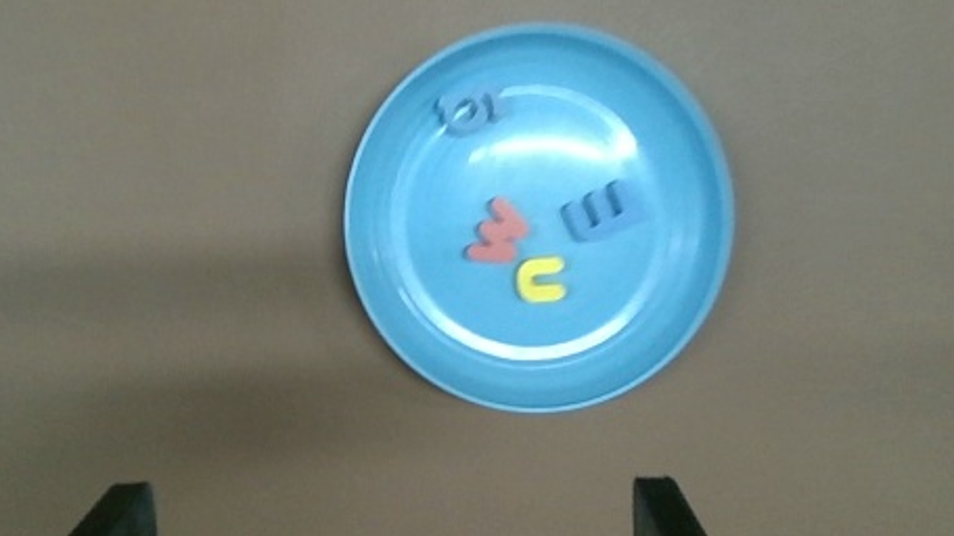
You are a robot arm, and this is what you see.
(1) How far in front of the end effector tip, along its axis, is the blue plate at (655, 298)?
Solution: Approximately 26.1 cm.
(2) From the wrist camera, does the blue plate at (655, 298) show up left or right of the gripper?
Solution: Right.
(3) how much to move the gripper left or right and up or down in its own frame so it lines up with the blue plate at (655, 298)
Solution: Right by 12.2 cm; down by 2.5 cm.
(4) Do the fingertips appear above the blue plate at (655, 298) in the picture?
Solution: No.
